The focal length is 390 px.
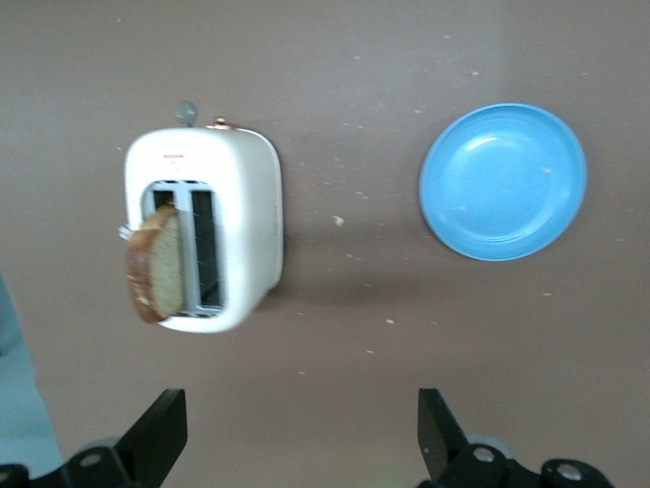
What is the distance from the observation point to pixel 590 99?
48.1cm

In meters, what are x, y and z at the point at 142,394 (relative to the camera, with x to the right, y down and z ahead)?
(-0.316, 0.249, 0.665)

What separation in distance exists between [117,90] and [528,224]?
0.59 metres

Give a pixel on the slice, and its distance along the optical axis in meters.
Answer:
(155, 266), 0.368 meters

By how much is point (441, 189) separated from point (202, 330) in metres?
0.34

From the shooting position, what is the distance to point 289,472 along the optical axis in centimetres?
67.1

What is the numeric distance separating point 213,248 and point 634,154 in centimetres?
52.9

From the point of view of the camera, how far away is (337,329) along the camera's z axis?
595 mm

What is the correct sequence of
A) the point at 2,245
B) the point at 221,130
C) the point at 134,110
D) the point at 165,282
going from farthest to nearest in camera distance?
the point at 2,245, the point at 134,110, the point at 221,130, the point at 165,282

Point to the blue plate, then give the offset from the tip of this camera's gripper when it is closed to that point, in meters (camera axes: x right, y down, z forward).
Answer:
(503, 182), offset (0.237, -0.148, 0.344)

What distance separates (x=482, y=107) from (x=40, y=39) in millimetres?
599

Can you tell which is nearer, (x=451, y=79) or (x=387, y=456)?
(x=451, y=79)

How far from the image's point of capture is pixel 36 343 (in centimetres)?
66.1

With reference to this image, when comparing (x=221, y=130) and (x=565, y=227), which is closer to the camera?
(x=221, y=130)

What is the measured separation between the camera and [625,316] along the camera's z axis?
1.777ft

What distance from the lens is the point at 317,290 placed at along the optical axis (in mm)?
582

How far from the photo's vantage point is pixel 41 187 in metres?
0.59

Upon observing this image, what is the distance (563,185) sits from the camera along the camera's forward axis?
1.624 ft

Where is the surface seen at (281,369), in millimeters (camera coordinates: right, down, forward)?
(-74, 192, 623)

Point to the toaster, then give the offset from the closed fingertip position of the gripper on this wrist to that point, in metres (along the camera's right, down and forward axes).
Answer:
[218, 229], offset (-0.103, -0.082, 0.242)
